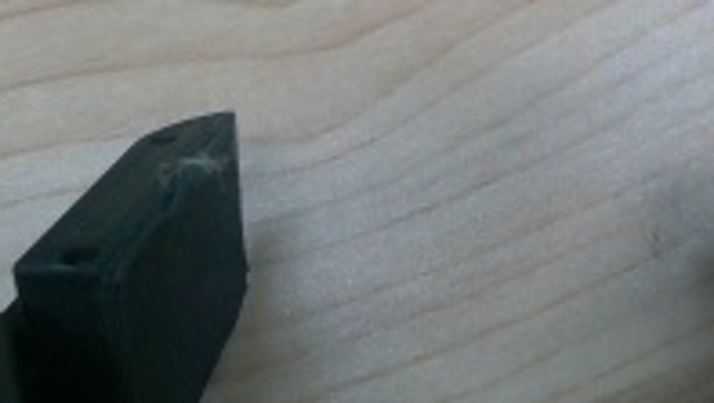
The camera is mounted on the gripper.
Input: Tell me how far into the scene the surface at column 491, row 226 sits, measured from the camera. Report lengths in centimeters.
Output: Somewhere near 10.8 cm.
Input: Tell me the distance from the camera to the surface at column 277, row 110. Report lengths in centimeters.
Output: The surface at column 277, row 110 sits about 11.8 cm away.
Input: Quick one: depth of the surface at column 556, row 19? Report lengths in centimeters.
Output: Approximately 12.1 cm.
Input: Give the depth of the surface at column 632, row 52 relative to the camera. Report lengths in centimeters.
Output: 11.8 cm or so.
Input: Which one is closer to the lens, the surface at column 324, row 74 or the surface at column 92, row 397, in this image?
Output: I'd say the surface at column 92, row 397.
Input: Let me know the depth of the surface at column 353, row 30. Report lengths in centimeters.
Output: 12.3 cm from the camera.
